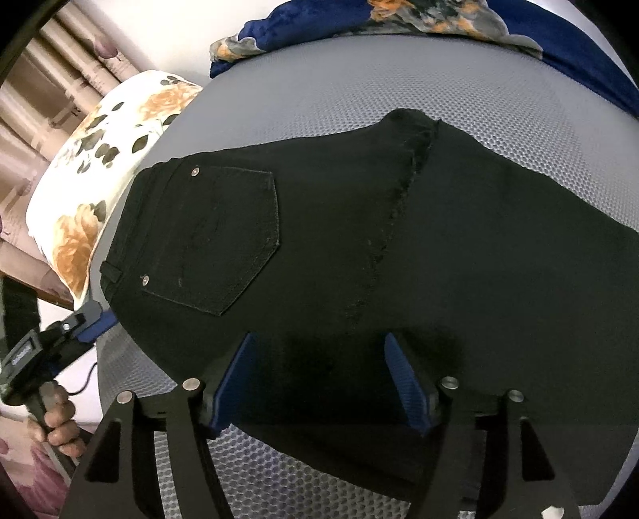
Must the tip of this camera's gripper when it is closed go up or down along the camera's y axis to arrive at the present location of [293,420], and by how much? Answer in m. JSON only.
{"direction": "down", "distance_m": 0.045}

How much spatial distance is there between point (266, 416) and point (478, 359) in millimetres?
117

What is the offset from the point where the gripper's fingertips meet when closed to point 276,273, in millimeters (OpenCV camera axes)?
(-26, -35, 20)

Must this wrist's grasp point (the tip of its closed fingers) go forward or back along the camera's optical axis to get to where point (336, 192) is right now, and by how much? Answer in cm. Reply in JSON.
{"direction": "forward", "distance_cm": 2.9}

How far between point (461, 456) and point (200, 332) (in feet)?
0.528

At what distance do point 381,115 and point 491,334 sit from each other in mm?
196

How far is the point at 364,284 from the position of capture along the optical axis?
130 millimetres

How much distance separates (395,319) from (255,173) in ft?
0.501

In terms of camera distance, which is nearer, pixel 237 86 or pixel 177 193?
pixel 177 193

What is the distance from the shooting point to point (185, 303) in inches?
6.43

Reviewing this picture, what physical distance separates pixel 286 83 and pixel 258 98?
0.045 metres

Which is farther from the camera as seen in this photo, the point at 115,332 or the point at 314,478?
the point at 115,332

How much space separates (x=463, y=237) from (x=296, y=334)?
0.107 m

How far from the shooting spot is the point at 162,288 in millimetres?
174

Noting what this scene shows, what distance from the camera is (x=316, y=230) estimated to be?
0.151m

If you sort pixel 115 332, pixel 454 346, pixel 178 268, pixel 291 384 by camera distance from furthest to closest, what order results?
1. pixel 115 332
2. pixel 178 268
3. pixel 291 384
4. pixel 454 346

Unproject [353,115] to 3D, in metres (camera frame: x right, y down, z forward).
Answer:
(0.033, -0.147, 0.199)

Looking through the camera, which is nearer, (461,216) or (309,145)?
(461,216)

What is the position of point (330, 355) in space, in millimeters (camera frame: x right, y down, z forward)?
(6, 44, 123)

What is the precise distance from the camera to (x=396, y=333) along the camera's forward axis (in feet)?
0.350

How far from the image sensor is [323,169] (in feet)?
0.568

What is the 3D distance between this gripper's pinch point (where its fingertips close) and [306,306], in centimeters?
1.9

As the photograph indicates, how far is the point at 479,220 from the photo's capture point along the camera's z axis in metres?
0.117

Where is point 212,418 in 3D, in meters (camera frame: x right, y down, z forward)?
(-0.032, 0.045, 0.061)

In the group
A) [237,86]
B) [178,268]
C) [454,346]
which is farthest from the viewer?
[237,86]

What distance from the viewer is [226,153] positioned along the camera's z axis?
204 mm

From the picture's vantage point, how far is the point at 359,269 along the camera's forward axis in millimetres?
133
